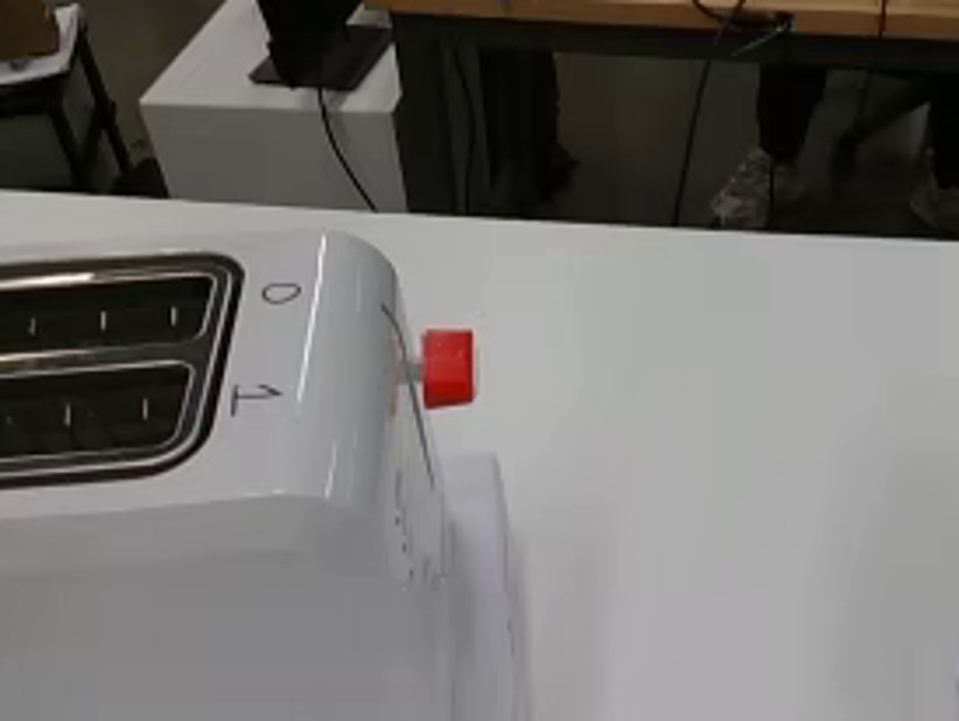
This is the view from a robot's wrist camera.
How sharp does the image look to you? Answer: Slightly blurry and low-resolution
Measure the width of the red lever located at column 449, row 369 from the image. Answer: 20 mm
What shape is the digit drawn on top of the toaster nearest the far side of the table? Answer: A rounded oval loop
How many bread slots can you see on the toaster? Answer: You can see two bread slots.
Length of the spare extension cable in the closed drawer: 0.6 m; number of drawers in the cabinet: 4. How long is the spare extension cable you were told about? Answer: The spare extension cable is 0.6 m long.
